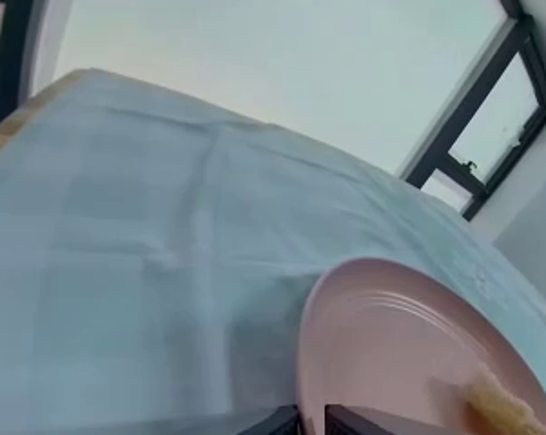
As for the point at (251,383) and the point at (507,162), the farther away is the point at (507,162).
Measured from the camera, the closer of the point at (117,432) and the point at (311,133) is the point at (117,432).
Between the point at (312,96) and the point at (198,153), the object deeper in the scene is the point at (312,96).
